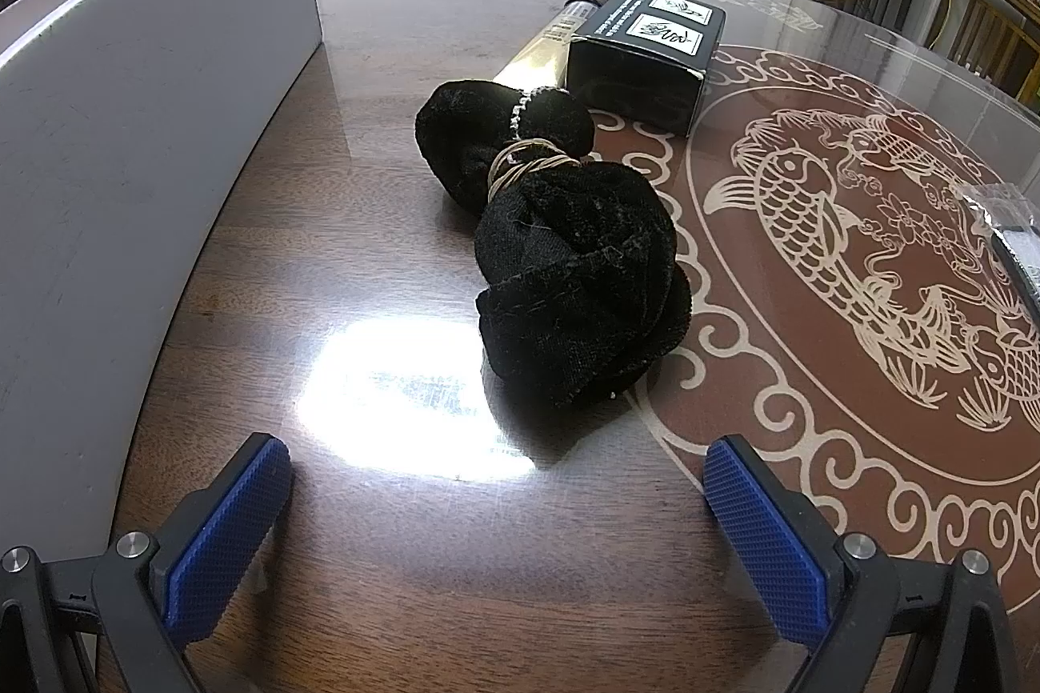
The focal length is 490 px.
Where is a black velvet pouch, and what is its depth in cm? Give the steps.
Location: (464, 128)
Edge pixels: (430, 166), (561, 92)
Span in pixels = √((561 - 430)² + (166 - 92)²) = 150 px
True span ≈ 4.8 cm
Depth = focal length × true span / span in pixels = 490 × 4.8 / 150 = 15.7 cm
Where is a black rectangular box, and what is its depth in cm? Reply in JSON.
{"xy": [637, 59], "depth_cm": 17.7}
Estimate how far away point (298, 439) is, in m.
0.12
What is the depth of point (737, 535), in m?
0.09
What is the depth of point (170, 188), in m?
0.14
